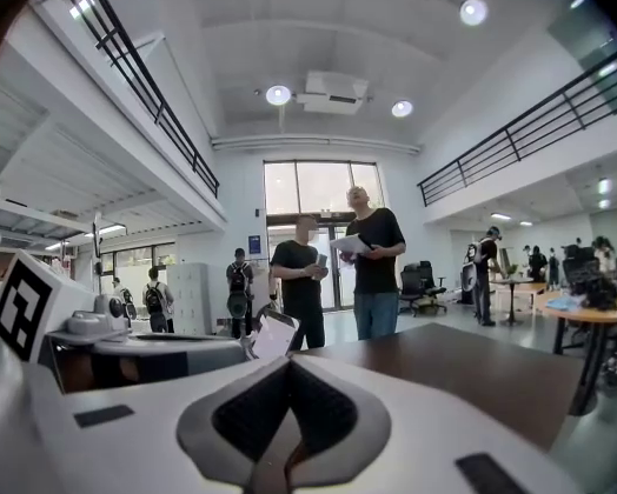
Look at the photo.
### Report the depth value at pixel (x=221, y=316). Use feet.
11.4

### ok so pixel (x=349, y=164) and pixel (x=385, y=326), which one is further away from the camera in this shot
pixel (x=349, y=164)

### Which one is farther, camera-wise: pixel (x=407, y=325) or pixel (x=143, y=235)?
pixel (x=143, y=235)

